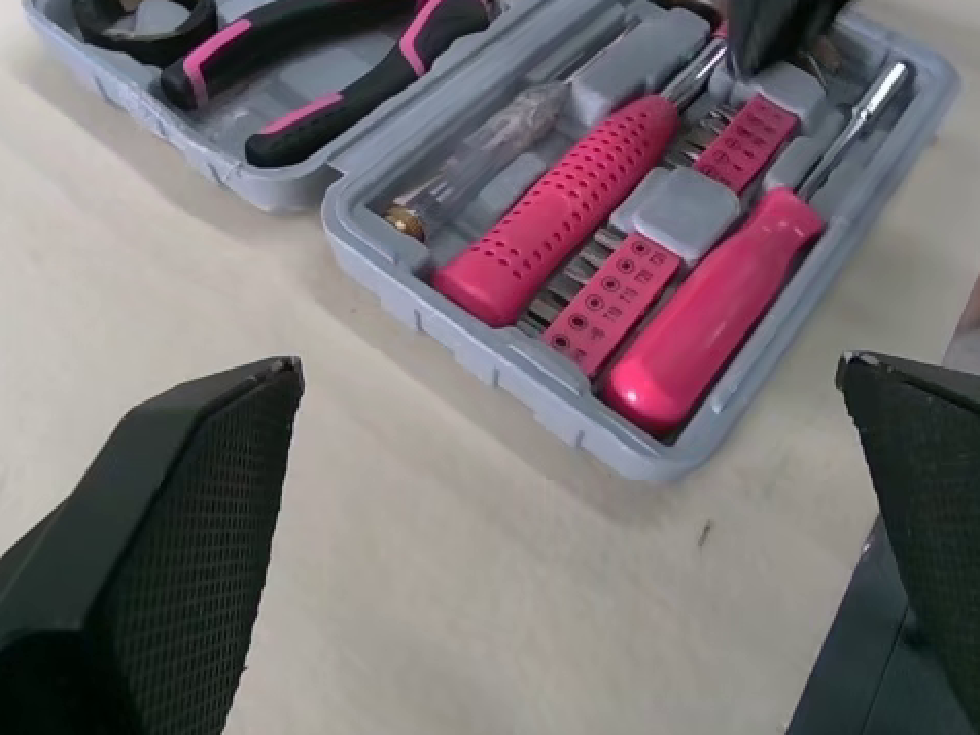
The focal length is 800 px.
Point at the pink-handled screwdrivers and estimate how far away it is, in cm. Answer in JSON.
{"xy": [567, 206], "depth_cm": 22.5}
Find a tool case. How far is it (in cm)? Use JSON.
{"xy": [470, 332], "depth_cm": 19.4}
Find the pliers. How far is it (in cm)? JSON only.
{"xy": [318, 29], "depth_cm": 25.8}
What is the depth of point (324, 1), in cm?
25.6
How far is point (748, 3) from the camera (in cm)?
20.3
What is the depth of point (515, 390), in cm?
19.7
